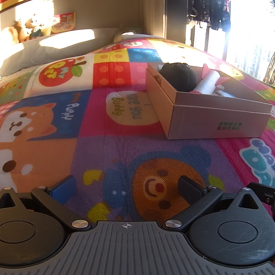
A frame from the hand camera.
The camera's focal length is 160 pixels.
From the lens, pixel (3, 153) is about 0.163 meters away.
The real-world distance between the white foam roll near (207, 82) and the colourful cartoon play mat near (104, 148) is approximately 0.193 meters.
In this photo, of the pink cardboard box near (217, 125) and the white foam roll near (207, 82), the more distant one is the white foam roll.
